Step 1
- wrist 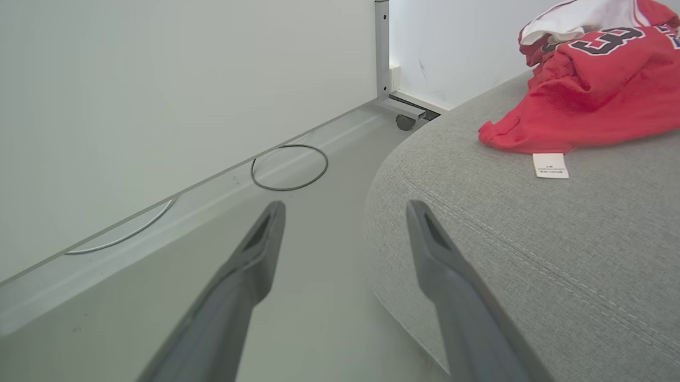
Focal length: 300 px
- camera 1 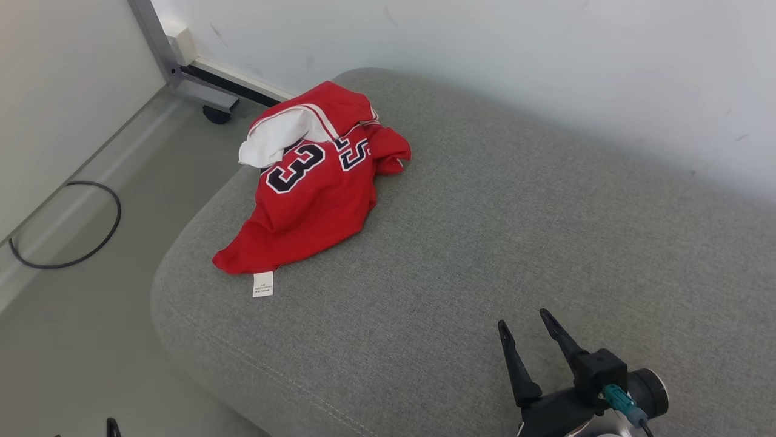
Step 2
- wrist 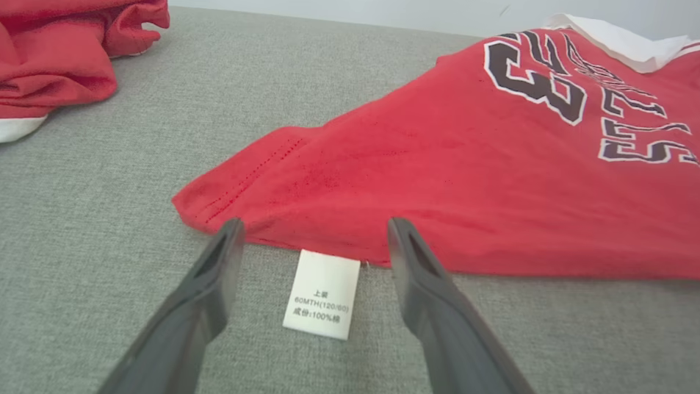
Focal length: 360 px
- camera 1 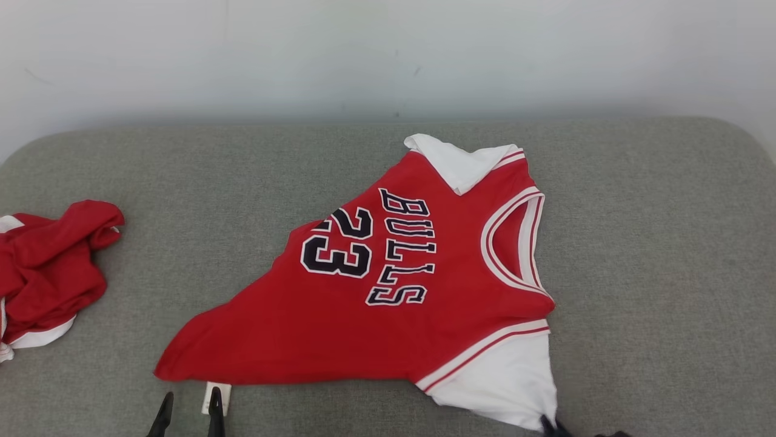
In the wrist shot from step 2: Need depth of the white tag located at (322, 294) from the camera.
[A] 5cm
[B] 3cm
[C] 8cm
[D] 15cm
[D] 15cm
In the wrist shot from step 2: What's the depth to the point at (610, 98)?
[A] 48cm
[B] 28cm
[B] 28cm
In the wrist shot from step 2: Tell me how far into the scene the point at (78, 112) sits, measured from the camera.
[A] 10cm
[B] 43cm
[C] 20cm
[C] 20cm
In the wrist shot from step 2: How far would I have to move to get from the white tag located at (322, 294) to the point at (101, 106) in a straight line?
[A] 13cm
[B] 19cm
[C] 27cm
[B] 19cm
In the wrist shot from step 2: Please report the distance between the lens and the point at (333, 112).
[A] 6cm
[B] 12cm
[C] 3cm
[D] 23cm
[D] 23cm
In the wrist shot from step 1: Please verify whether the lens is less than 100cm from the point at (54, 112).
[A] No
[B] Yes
[B] Yes
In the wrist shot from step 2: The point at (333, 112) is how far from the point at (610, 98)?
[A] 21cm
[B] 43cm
[A] 21cm
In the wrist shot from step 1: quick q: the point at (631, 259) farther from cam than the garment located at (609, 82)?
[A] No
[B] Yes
[A] No
